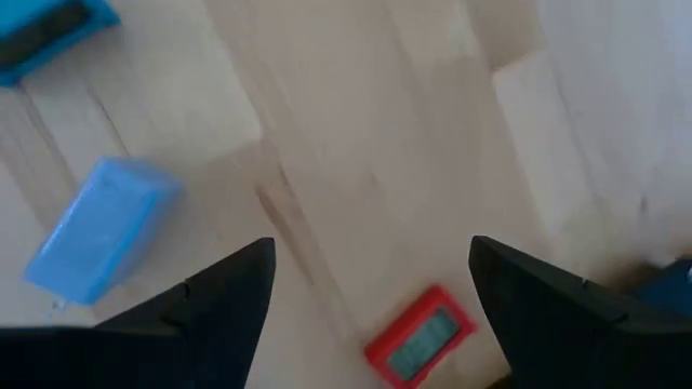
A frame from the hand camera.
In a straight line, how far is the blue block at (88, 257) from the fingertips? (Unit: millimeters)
115 mm.
